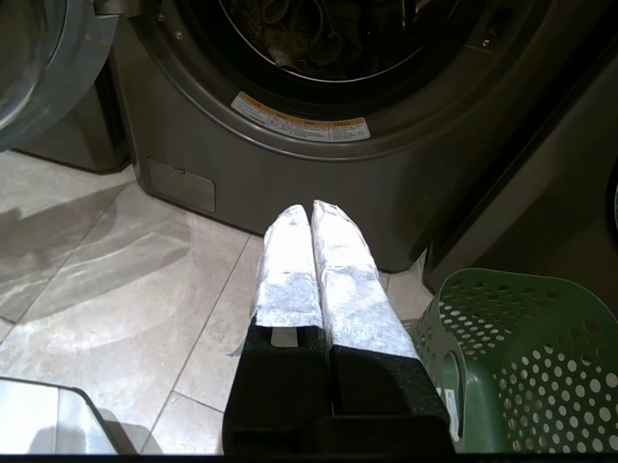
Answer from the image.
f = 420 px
depth from camera for the spot at pixel (3, 161)
Use centimeters.
Answer:
About 101.2 centimeters.
depth from camera for the spot at pixel (359, 101)
Use centimeters.
Answer:
About 71.7 centimeters.
depth from camera for the spot at pixel (102, 287)
Use centimeters.
Answer:
About 86.6 centimeters.
